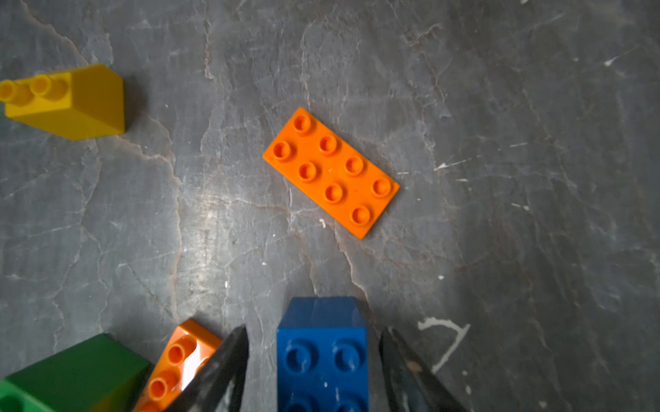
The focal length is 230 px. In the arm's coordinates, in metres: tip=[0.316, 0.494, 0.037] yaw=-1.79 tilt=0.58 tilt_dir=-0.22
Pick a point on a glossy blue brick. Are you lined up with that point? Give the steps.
Glossy blue brick: pixel (321, 353)
Going straight down, the gripper lands at: (319, 338)
Error right in the picture ≈ 0.001 m
Error up in the picture ≈ 0.003 m
Picture right, in the arm's axes = (cos(yaw), sin(yaw)) = (cos(-1.79), sin(-1.79)) = (-0.217, -0.976)
Picture up, in the arm's axes = (-sin(yaw), cos(yaw)) = (0.976, -0.217)
Move = error right * picture right + error up * picture up = 0.001 * (-0.217, -0.976) + 0.003 * (0.976, -0.217) = (0.003, -0.002) m
New position = tip + move = (0.316, 0.494) + (0.003, -0.002) = (0.319, 0.492) m
Length of the move = sqrt(0.003^2 + (-0.002)^2) = 0.004 m
Lined up (within 0.02 m)? 0.004 < 0.02, so yes
